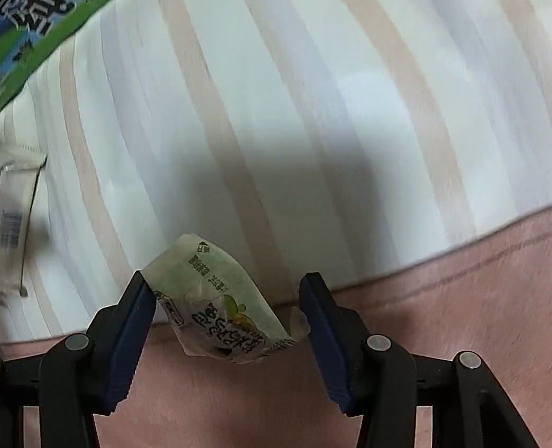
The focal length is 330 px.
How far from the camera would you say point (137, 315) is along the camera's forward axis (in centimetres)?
9.6

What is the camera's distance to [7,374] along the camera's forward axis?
0.058 metres

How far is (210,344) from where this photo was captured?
119mm

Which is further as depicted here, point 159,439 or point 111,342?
point 159,439

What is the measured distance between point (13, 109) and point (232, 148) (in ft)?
0.588

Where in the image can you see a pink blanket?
[466, 286]

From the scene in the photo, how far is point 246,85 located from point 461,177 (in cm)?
9.2

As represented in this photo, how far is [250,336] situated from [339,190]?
6.4cm

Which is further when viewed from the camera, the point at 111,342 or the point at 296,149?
the point at 296,149

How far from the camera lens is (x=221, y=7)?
11.7 cm

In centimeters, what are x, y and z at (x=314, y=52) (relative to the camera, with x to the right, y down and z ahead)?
(1.7, -6.6, 11.3)

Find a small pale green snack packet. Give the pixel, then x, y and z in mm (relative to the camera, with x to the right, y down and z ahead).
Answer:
[223, 311], at (-18, 32, 113)

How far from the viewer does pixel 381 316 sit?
123 millimetres

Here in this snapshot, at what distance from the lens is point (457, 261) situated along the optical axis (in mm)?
114

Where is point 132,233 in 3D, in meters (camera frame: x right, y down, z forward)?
(-0.069, 0.006, 0.147)

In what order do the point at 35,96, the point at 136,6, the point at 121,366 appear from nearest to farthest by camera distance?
the point at 121,366 < the point at 136,6 < the point at 35,96

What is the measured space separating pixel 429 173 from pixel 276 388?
113 mm

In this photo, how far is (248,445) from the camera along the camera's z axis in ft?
0.479

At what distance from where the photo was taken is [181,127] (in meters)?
0.132
